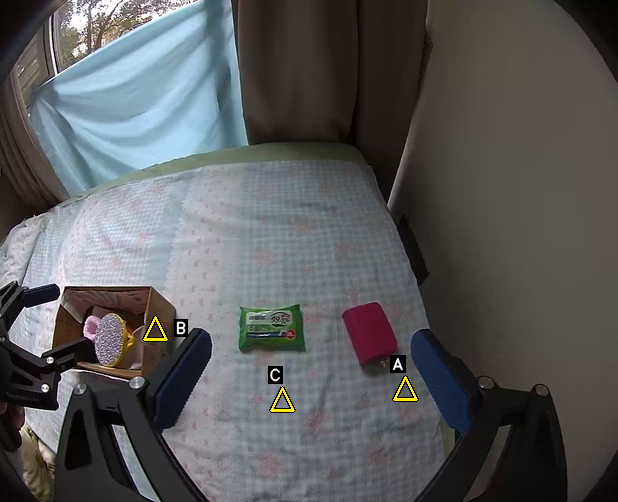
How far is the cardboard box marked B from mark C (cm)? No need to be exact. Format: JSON {"value_cm": 25}
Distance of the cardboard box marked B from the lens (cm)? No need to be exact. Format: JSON {"value_cm": 34}
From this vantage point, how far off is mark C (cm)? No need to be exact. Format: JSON {"value_cm": 34}
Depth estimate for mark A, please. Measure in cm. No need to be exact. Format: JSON {"value_cm": 35}
